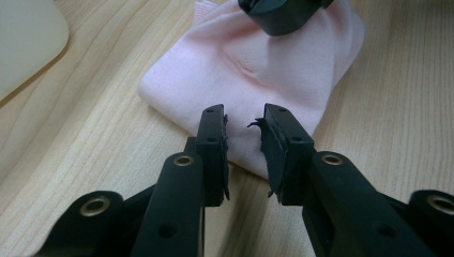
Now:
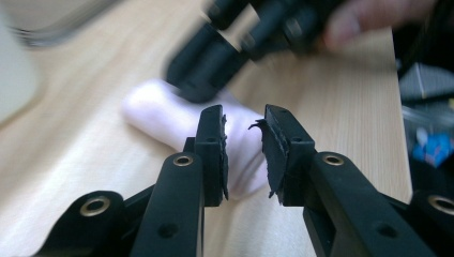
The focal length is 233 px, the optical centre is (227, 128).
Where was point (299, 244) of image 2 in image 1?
hidden
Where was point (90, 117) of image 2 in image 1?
[123, 65]
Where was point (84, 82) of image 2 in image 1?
[114, 30]
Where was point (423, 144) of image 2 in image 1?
out of view
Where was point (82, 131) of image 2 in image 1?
[117, 80]
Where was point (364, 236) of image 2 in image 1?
on the gripper
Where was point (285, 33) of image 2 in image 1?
out of view
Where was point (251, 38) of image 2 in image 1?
out of view
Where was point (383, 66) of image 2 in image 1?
out of view
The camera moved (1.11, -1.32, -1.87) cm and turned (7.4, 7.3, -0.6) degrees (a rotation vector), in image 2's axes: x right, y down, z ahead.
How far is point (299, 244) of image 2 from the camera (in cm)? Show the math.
Match in image 1: hidden, so can't triangulate
Depth ~ 12.2 cm
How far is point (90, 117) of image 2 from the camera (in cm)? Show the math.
Match in image 1: (123, 65)
Lens distortion: small
With the camera's turn undone = (123, 65) rotated by (-7.4, -7.3, 0.6) degrees = (89, 92)
Disparity in y = 92 - 117 = -25 px
Pixels from centre = 92 - 128 = -36 px
Depth = (focal length * move down - pixels from centre * move ahead) / disparity = (233 * (-1.32) - (-36) * (-1.87)) / (-25) = (-307.56 - 67.32) / (-25) = -374.88 / (-25) = 15.0 cm
